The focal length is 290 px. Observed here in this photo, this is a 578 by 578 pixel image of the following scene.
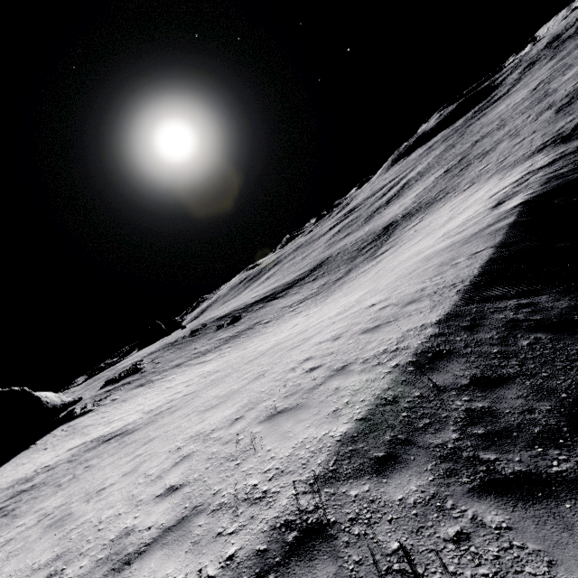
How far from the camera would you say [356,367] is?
682 cm

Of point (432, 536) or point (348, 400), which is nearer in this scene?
point (432, 536)

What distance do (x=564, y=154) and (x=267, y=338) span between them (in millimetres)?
27081

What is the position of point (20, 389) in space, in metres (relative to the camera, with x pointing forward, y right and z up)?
(25.08, -23.31, -8.74)

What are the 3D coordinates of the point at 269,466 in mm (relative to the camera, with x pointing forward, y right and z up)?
(4656, -313, -2859)

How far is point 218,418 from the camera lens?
7.89 meters

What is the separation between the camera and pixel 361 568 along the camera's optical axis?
286 centimetres

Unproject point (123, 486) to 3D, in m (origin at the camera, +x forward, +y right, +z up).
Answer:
(6.71, -3.85, -4.58)

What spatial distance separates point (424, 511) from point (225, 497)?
2.87m

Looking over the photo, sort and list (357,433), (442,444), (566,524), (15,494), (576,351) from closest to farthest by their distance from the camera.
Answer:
(566,524), (442,444), (357,433), (576,351), (15,494)

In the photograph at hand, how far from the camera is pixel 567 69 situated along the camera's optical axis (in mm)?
50000

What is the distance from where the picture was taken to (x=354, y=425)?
4.70 m

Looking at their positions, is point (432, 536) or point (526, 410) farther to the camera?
point (526, 410)

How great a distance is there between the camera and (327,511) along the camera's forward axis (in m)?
3.49

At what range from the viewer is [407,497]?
3.43 metres

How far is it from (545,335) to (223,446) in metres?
6.90

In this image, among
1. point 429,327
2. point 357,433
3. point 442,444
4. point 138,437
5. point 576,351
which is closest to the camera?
point 442,444

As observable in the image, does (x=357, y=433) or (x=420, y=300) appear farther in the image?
(x=420, y=300)

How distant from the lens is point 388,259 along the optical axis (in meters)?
28.2

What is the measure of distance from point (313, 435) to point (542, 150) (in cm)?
3605

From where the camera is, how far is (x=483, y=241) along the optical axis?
503 inches

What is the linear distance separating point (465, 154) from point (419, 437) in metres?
63.2

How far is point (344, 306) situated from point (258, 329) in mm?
18516
